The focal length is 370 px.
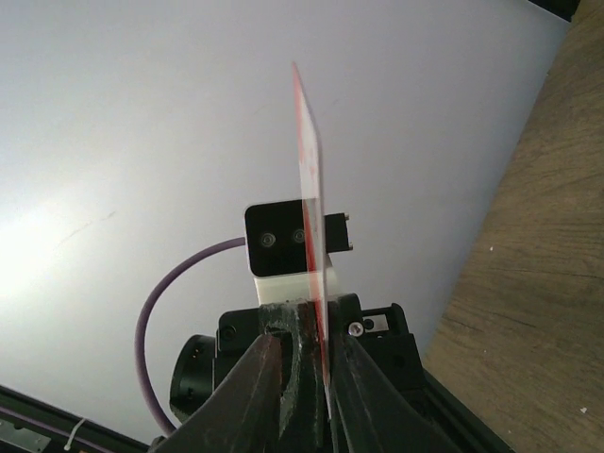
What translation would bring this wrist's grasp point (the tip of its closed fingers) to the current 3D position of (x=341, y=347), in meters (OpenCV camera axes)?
(0.008, -0.005, -0.007)

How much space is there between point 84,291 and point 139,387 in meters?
0.19

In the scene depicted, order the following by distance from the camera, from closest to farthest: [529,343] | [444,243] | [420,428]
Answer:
1. [420,428]
2. [529,343]
3. [444,243]

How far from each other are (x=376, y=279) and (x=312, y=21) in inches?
18.33

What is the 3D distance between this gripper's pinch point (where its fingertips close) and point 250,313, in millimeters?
95

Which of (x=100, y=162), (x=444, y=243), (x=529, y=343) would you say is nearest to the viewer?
(x=529, y=343)

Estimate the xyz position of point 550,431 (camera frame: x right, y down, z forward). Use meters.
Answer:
(0.225, 0.184, 0.327)

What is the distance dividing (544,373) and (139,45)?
2.382 feet

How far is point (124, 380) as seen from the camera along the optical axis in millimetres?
619

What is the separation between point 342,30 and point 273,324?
2.043 feet

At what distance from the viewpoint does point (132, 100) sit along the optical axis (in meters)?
0.61

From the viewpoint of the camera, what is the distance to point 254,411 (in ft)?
0.21

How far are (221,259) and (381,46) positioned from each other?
1.529ft

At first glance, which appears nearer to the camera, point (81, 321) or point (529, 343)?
point (529, 343)

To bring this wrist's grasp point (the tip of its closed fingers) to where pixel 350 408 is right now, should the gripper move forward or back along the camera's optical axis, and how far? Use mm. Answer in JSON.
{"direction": "back", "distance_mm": 27}

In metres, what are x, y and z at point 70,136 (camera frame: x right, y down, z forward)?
(-0.381, -0.149, 0.605)

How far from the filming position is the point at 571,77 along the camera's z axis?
53.2 centimetres

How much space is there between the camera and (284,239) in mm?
204

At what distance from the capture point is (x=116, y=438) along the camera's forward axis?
61.4 centimetres

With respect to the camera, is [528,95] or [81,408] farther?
[528,95]

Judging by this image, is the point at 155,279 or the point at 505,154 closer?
the point at 155,279

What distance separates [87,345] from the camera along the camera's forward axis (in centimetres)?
61.3

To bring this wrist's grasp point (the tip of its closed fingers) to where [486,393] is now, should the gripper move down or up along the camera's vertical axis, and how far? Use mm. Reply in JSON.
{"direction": "down", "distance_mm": 158}

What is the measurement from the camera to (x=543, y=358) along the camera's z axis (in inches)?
14.45

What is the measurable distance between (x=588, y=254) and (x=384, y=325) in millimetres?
304

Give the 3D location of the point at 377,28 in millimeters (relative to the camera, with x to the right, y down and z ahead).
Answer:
(138, -351, 648)

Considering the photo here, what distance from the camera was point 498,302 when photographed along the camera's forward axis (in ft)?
1.54
